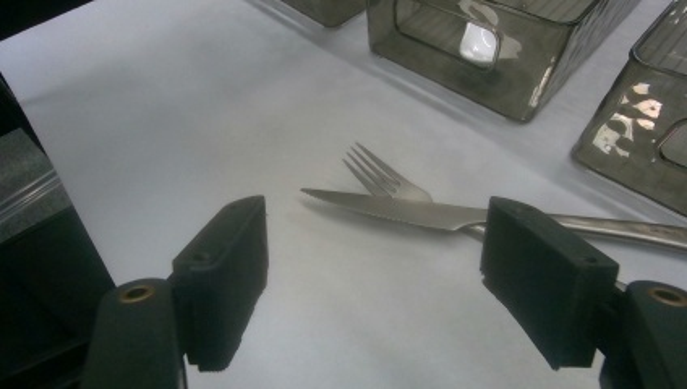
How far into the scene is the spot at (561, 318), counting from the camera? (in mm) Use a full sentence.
Relative to the camera, the spot at (561, 318) sits at a depth of 70 millimetres.
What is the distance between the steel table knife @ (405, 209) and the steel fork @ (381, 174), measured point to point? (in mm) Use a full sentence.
The distance of the steel table knife @ (405, 209) from the steel fork @ (381, 174) is about 38 millimetres.
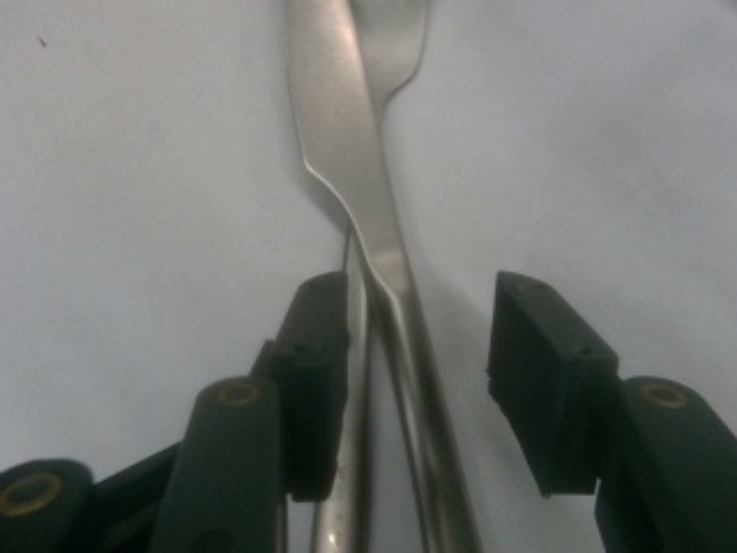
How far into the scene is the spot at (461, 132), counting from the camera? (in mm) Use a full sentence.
Relative to the camera, the spot at (461, 132) sits at a depth of 130 millimetres.
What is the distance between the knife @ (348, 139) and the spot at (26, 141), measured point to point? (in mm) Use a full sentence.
The distance of the knife @ (348, 139) from the spot at (26, 141) is about 91 millimetres.
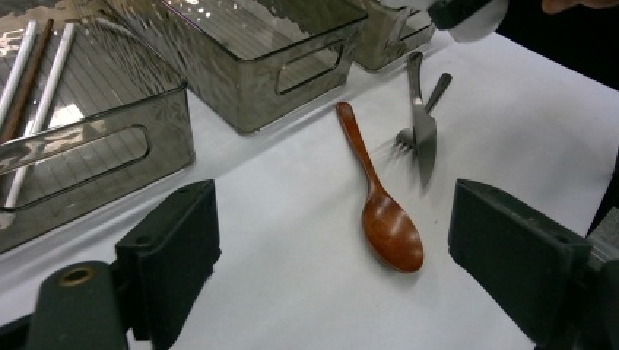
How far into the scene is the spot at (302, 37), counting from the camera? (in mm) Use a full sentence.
Relative to the camera, the spot at (302, 37) sits at a depth of 377 millimetres.
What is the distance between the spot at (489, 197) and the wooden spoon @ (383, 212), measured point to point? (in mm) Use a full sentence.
The distance of the spot at (489, 197) from the wooden spoon @ (383, 212) is about 155 millimetres.
